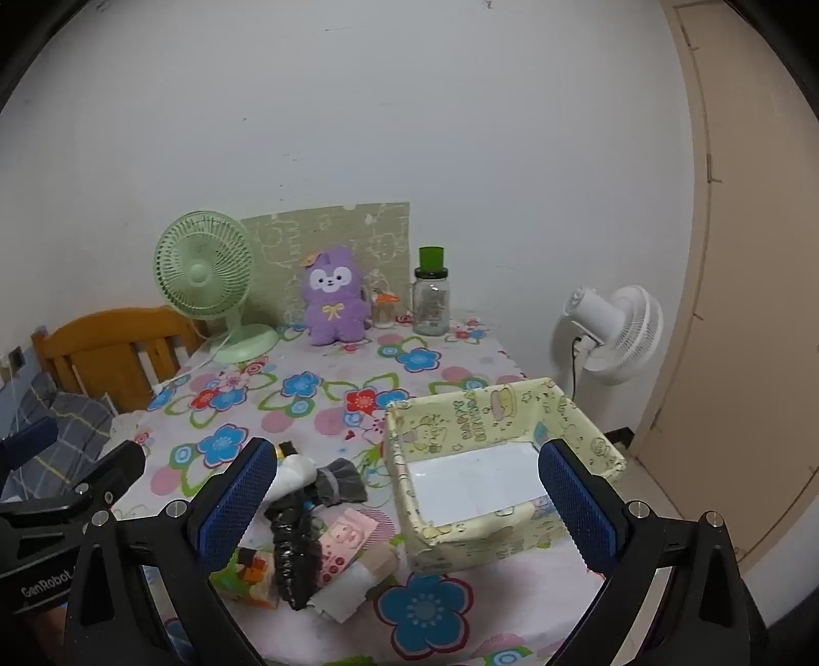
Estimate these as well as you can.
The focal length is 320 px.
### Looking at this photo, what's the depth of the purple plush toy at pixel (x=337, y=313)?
About 64.0 centimeters

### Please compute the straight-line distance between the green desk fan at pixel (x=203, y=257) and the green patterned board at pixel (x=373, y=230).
About 39.2 centimeters

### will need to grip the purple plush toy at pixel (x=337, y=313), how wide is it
About 12.6 centimeters

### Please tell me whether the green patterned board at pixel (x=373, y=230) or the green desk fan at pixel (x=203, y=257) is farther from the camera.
The green patterned board

